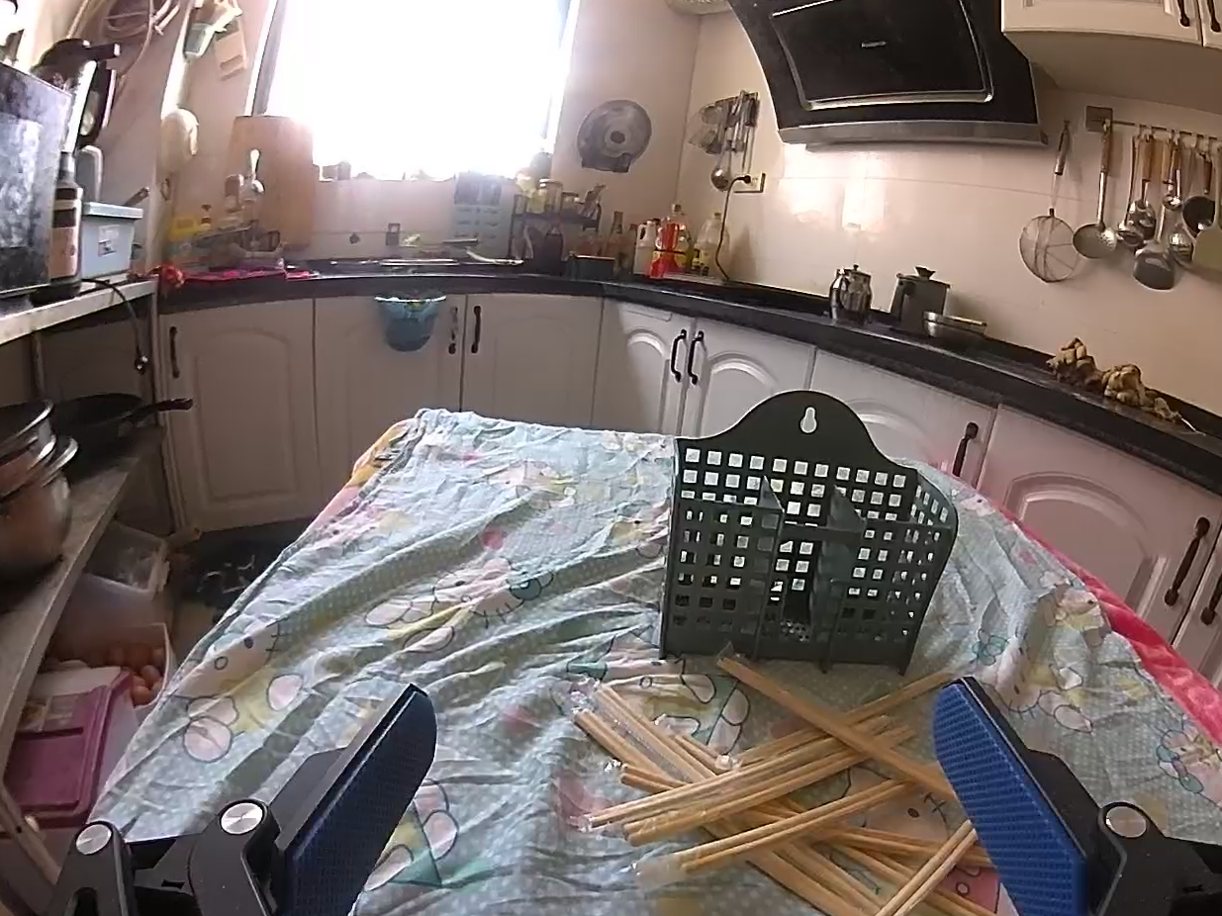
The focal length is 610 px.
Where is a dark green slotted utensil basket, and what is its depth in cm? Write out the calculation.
Pixel: (799, 555)
Edges: (805, 661), (818, 393)
Span in the image = sqrt((818 - 805)**2 + (661 - 393)**2) = 268 px
Actual span ~ 17.7 cm
Depth = focal length * actual span / span in the image = 610 * 17.7 / 268 = 40.3 cm
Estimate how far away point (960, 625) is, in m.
0.456
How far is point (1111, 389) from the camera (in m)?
0.943
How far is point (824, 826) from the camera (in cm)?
25.2
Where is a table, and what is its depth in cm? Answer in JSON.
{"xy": [439, 592], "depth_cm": 40.9}
